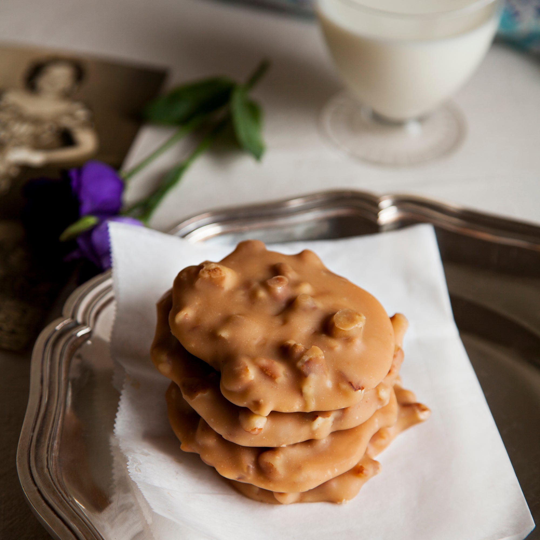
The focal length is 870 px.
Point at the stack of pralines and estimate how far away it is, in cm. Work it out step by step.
Pixel: (281, 374)
Edge pixels: (179, 272), (378, 469)
Span in the image = √((378 − 179)² + (469 − 272)²) = 280 px
Real span ≈ 8.8 cm
Depth = focal length × real span / span in the image = 870 × 8.8 / 280 = 27.3 cm
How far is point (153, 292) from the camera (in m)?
0.310
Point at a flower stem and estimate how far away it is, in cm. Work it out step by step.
Pixel: (183, 165)
Edge pixels: (128, 213), (267, 60)
Span in the image = √((267 − 128)² + (213 − 60)²) = 207 px
Real span ≈ 9.7 cm
Depth = focal length × real span / span in the image = 870 × 9.7 / 207 = 40.8 cm
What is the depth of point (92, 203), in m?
0.351
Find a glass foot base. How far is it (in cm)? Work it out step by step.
Pixel: (391, 134)
Edge pixels: (322, 124), (461, 139)
Span in the image = √((461 − 322)² + (139 − 124)²) = 140 px
Real span ≈ 7.0 cm
Depth = focal length × real span / span in the image = 870 × 7.0 / 140 = 43.5 cm
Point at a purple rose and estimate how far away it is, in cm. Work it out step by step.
Pixel: (99, 242)
Edge pixels: (74, 258), (126, 216)
Span in the image = √((126 − 74)² + (258 − 216)²) = 67 px
Real span ≈ 2.6 cm
Depth = focal length × real span / span in the image = 870 × 2.6 / 67 = 33.8 cm
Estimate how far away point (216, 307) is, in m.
0.274
